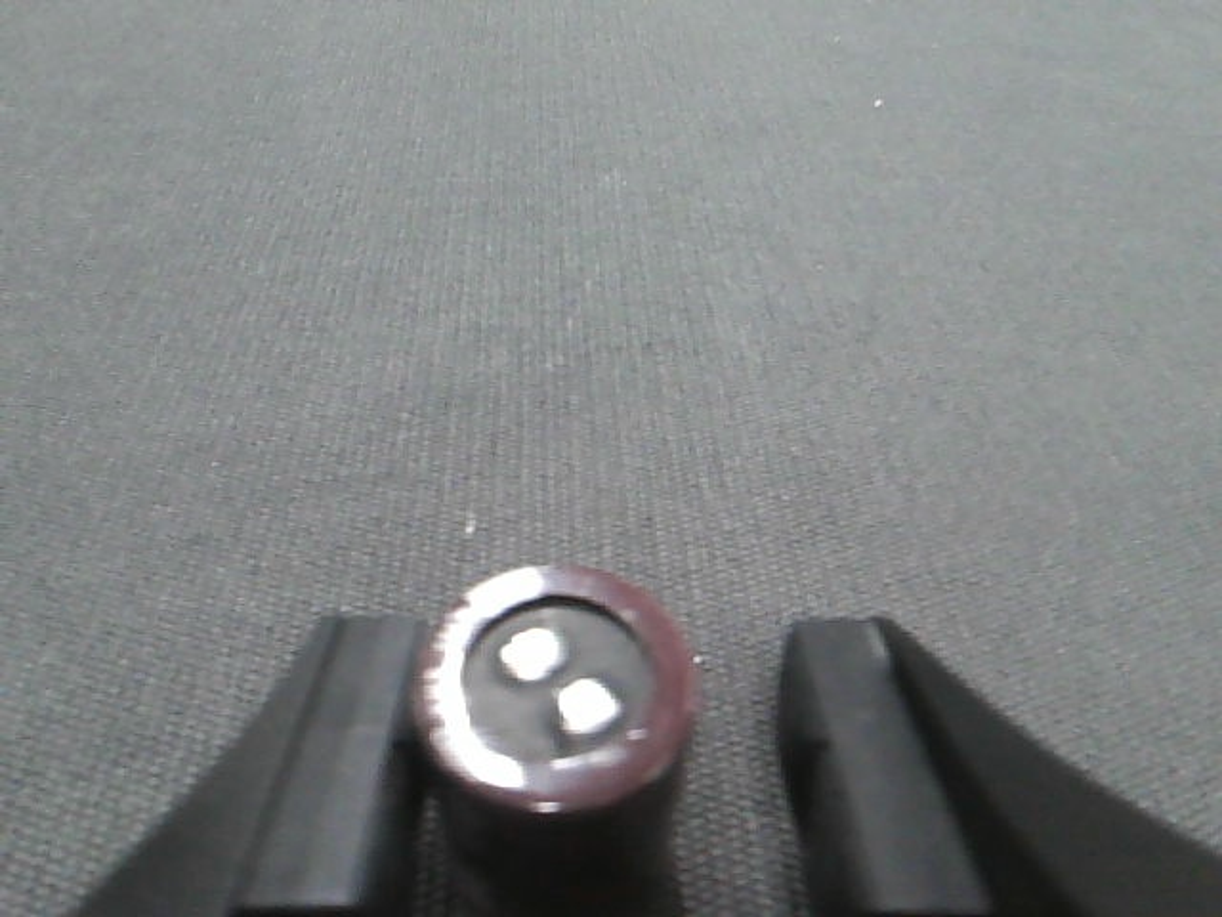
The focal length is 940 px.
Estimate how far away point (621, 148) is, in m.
0.25
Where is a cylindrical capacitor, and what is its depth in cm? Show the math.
Pixel: (554, 692)
Edge pixels: (423, 742), (689, 738)
Span in the image = sqrt((689 - 423)**2 + (742 - 738)**2) = 266 px
True span ~ 2.3 cm
Depth = focal length * true span / span in the image = 940 * 2.3 / 266 = 8.1 cm
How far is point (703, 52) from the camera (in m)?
0.26
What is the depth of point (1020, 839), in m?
0.07
